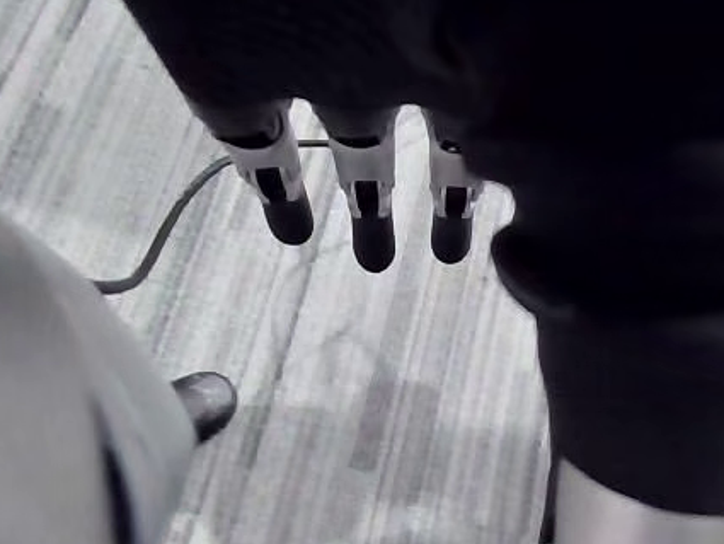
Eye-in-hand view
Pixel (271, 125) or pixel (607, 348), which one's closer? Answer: I'd say pixel (607, 348).
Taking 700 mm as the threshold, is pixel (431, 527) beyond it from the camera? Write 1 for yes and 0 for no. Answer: 0
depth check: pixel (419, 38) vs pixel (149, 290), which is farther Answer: Pixel (149, 290) is farther.
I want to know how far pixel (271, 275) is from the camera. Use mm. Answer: It's roughly 610 mm from the lens.
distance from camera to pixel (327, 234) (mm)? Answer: 628 mm.
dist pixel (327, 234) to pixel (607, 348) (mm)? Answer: Close to 569 mm.
